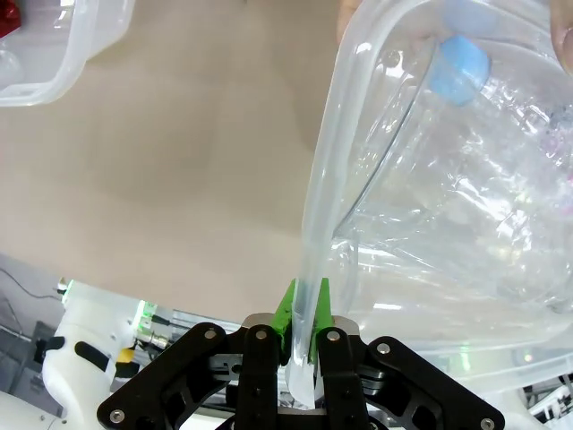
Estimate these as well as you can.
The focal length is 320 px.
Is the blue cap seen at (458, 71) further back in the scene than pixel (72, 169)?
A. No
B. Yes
A. No
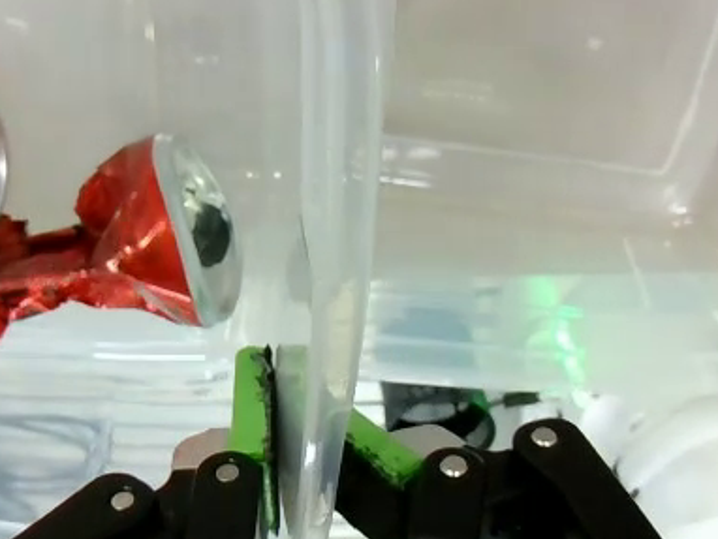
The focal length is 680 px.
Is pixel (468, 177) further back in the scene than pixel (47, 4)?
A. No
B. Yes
B. Yes
